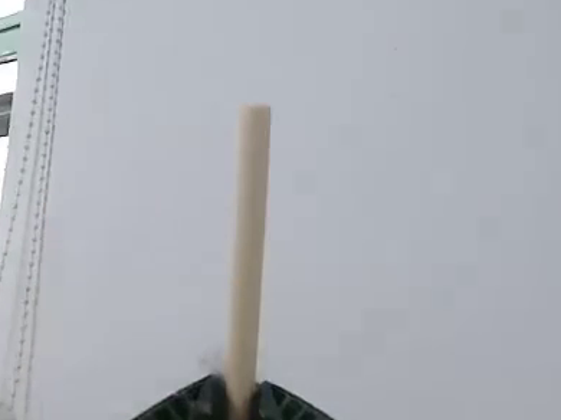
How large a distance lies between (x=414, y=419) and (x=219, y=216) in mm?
202

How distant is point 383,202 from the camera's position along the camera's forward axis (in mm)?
445

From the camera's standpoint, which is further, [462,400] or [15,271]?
[15,271]

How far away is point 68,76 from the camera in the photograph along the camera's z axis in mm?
578

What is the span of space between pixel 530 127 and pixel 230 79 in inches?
8.69

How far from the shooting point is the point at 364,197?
450mm

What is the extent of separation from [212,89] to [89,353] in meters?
0.23

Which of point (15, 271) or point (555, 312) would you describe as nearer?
point (555, 312)

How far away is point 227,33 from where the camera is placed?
519mm

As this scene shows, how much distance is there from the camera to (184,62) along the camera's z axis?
0.53m

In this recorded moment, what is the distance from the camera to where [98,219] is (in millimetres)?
537

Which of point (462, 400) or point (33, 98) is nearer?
point (462, 400)

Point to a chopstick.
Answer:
(245, 249)

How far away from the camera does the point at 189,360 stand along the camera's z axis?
482 millimetres

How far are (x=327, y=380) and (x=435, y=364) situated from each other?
73 mm

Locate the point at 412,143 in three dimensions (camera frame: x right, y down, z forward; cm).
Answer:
(8.8, -4.4, 44.4)

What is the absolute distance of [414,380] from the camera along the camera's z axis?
1.369ft

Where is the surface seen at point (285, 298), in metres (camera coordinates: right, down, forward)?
(0.004, 0.063, 0.459)
